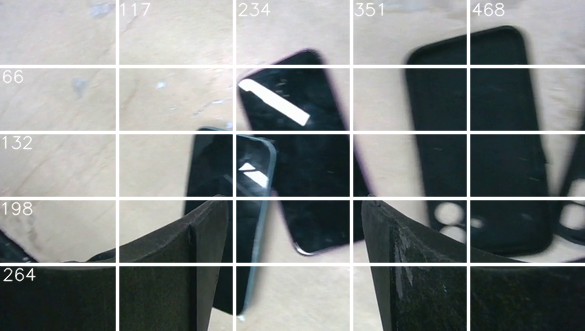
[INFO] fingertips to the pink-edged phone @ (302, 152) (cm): 7.9
